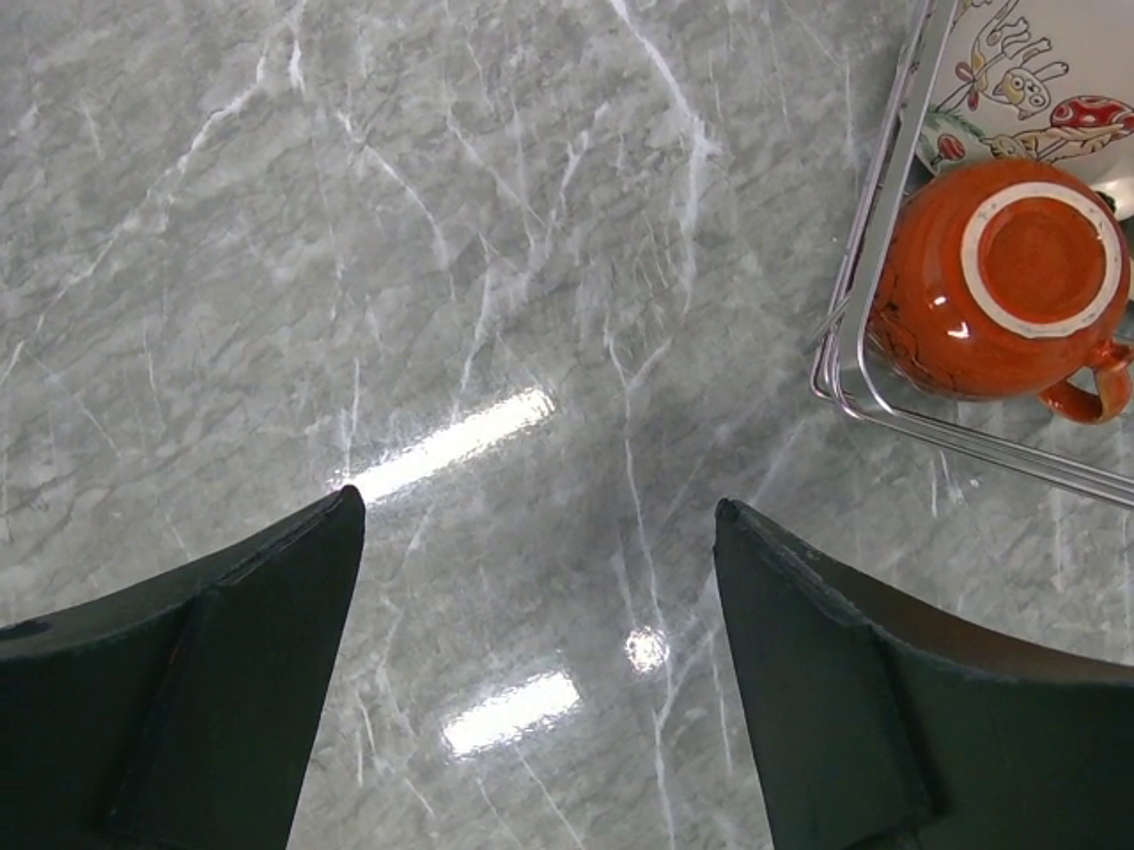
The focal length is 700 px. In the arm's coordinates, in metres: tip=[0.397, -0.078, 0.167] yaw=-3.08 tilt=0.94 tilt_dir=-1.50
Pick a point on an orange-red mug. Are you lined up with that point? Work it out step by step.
Orange-red mug: at (1005, 275)
Where the gripper would land if lowered vertically: (558, 490)
Error right in the image ≈ 0.141 m
Error up in the image ≈ 0.071 m
Image right, in the arm's axes = (cos(yaw), sin(yaw)) = (cos(-3.08), sin(-3.08)) = (-0.998, -0.062)
Image up, in the arm's axes = (-sin(yaw), cos(yaw)) = (0.062, -0.998)
Move = error right · image right + error up · image up = 0.141 · (-0.998, -0.062) + 0.071 · (0.062, -0.998) = (-0.136, -0.080) m
Goal = tip + move = (0.397, -0.078) + (-0.136, -0.080) = (0.261, -0.158) m
Distance to move = √((-0.136)² + (-0.080)²) = 0.158 m
Lined up (within 0.02 m)? 0.158 ≥ 0.02, so no
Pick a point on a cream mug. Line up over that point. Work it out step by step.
Cream mug: at (1033, 84)
Where the gripper would land if lowered vertically: (558, 490)
Error right in the image ≈ 0.146 m
Error up in the image ≈ 0.129 m
Image right, in the arm's axes = (cos(yaw), sin(yaw)) = (cos(-3.08), sin(-3.08)) = (-0.998, -0.062)
Image up, in the arm's axes = (-sin(yaw), cos(yaw)) = (0.062, -0.998)
Move = error right · image right + error up · image up = 0.146 · (-0.998, -0.062) + 0.129 · (0.062, -0.998) = (-0.138, -0.138) m
Goal = tip + move = (0.397, -0.078) + (-0.138, -0.138) = (0.259, -0.216) m
Distance to move = √((-0.138)² + (-0.138)²) = 0.195 m
Lined up to begin with (within 0.02 m)? 0.195 ≥ 0.02, so no
